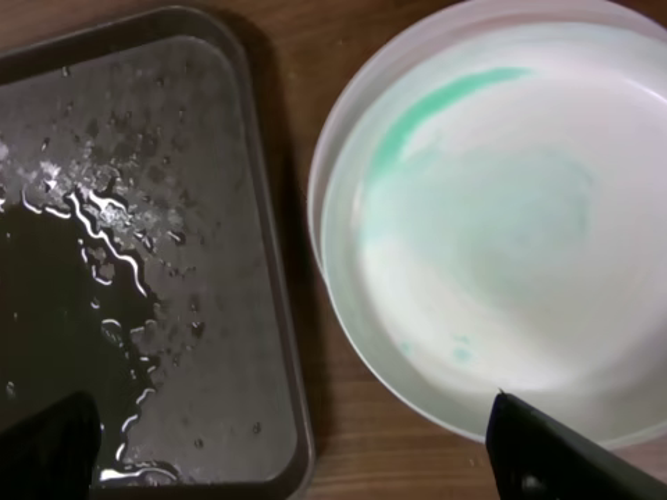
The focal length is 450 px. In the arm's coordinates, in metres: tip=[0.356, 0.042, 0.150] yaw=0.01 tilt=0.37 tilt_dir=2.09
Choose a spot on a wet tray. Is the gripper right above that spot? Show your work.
Wet tray: pixel (67, 265)
Where the gripper would land: (345, 289)
Error right in the image ≈ -0.179 m
Error up in the image ≈ 0.003 m
Image right, in the arm's axes = (cos(yaw), sin(yaw)) = (cos(0.01), sin(0.01)) = (1.000, 0.010)
Image up, in the arm's axes = (-sin(yaw), cos(yaw)) = (-0.010, 1.000)
Move = error right * image right + error up * image up = -0.179 * (1.000, 0.010) + 0.003 * (-0.010, 1.000) = (-0.179, 0.001) m
Target = tip + move = (0.356, 0.042) + (-0.179, 0.001) = (0.177, 0.043) m
Length of the move = sqrt((-0.179)^2 + 0.001^2) = 0.179 m
Lined up (within 0.02 m)? 0.179 >= 0.02, so no
